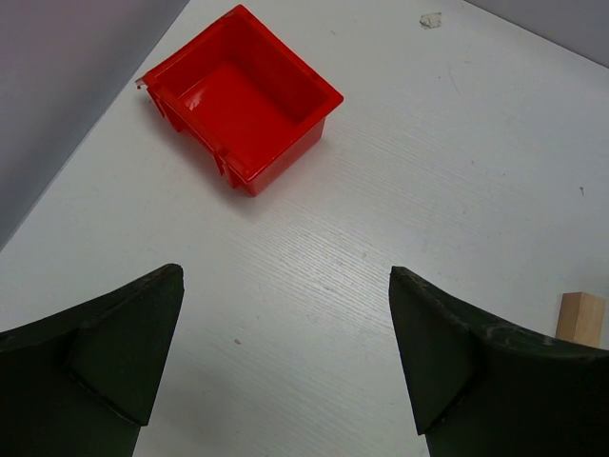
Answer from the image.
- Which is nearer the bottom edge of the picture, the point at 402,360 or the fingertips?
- The point at 402,360.
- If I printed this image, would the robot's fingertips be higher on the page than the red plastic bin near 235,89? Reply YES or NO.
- NO.
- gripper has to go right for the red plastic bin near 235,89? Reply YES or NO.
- NO.
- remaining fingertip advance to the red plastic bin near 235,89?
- 0.306 meters.
